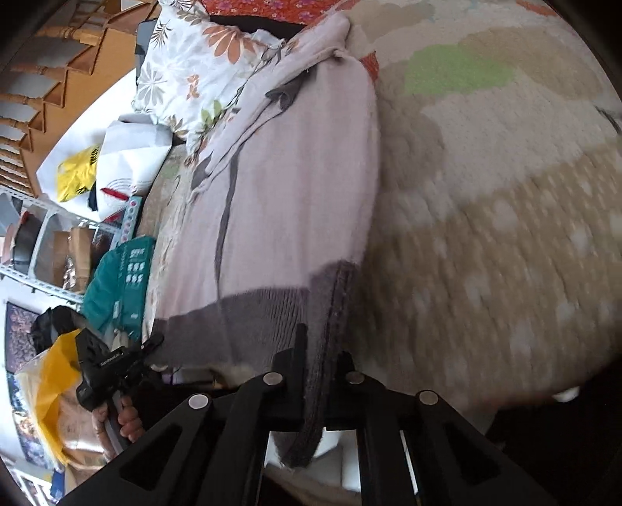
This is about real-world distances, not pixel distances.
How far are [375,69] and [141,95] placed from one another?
2.547 feet

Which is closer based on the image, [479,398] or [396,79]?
[479,398]

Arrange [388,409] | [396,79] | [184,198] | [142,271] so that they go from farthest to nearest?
[142,271]
[184,198]
[396,79]
[388,409]

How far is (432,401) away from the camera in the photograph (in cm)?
6.4

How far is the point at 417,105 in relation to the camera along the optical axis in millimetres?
126

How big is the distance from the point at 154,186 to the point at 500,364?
3.505 ft

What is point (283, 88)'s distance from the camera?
0.231 metres

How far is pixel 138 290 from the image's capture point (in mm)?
622

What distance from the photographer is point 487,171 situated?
8.9 centimetres

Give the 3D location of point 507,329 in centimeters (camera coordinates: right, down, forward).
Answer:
(8.6, 2.6, 7.3)

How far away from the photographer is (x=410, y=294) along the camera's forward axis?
0.369ft

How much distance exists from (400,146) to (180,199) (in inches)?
24.05

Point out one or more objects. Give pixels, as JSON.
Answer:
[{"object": "dark grey ribbed hem", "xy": [249, 323]}]

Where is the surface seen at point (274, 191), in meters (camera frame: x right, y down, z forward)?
(-0.029, -0.069, 0.207)

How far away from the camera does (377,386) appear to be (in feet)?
0.243

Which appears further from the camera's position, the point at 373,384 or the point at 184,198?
the point at 184,198

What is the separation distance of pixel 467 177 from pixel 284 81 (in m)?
0.248

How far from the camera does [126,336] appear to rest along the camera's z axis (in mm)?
604
